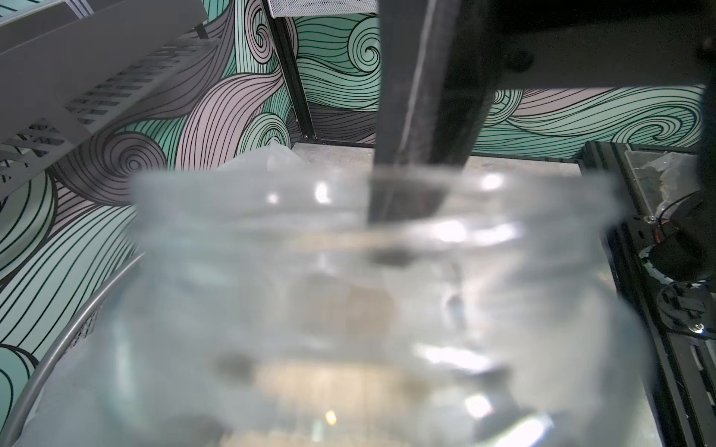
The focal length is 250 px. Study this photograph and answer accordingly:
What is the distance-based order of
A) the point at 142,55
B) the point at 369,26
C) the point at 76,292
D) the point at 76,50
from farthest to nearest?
the point at 369,26 > the point at 76,292 > the point at 142,55 > the point at 76,50

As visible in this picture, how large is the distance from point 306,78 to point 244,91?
0.198m

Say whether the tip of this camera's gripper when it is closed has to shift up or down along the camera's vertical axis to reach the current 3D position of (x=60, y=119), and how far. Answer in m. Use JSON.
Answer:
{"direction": "up", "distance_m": 0.128}

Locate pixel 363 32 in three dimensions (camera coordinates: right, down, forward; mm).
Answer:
(21, -414, 565)

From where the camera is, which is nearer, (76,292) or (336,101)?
(76,292)

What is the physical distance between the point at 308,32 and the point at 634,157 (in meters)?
0.775

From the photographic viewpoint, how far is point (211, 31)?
45.8cm

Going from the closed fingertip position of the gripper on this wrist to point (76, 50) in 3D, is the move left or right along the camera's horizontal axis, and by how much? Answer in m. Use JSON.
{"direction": "left", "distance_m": 0.213}

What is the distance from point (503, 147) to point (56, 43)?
0.771 m

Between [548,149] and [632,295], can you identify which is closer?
[632,295]

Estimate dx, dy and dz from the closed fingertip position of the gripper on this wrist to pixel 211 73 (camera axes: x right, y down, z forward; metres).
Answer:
(-0.270, -0.325, 0.379)

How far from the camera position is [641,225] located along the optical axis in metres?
0.441

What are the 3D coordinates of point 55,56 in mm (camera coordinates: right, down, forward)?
(-218, -118, 183)

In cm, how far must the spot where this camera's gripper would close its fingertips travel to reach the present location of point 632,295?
53.2

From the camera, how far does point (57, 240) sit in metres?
0.315

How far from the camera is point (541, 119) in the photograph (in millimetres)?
577

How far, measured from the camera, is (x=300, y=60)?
0.653 meters

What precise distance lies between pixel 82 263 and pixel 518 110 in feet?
2.758

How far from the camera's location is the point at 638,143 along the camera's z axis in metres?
0.554

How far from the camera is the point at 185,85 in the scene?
0.431 meters

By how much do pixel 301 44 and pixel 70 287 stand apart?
0.630 metres

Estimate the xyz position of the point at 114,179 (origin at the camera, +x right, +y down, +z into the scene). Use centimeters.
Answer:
(-34.5, -6.7, 36.1)

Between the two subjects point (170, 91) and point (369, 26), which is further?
point (369, 26)

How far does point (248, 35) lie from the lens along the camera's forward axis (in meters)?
0.539

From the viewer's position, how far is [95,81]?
204 mm

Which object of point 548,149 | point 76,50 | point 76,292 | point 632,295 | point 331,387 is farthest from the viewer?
point 548,149

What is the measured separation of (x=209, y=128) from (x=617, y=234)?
789 millimetres
